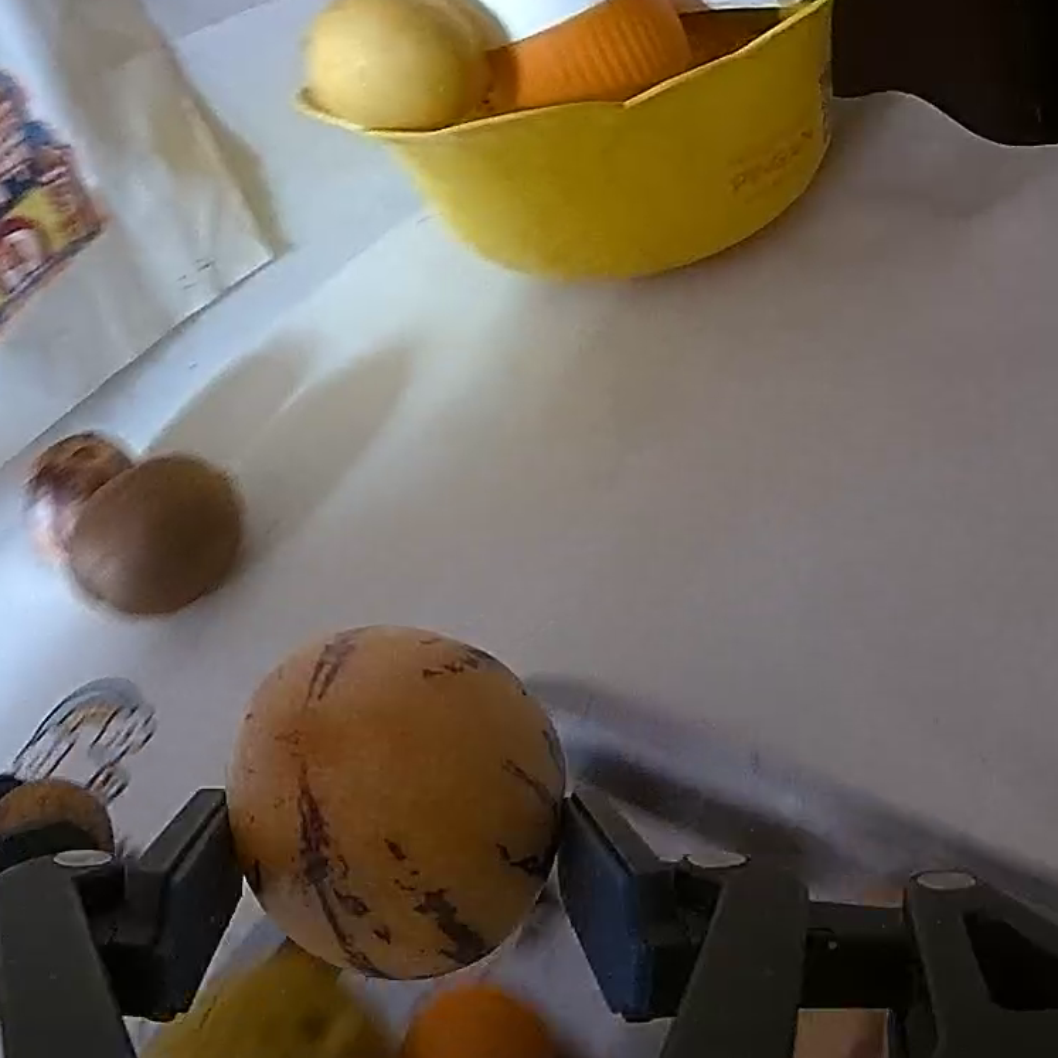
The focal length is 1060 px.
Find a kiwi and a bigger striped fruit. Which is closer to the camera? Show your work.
Kiwi: pixel (156, 534), depth ≈ 34.6 cm
Bigger striped fruit: pixel (400, 776), depth ≈ 12.1 cm
Comparison: 12.1 < 34.6
Closer: bigger striped fruit
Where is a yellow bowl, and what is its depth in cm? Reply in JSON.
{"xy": [659, 183], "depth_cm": 32.9}
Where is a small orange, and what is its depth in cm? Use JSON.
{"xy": [478, 1045], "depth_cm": 19.8}
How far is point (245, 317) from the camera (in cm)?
47.2
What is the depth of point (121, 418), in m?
0.457
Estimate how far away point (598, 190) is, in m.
0.331
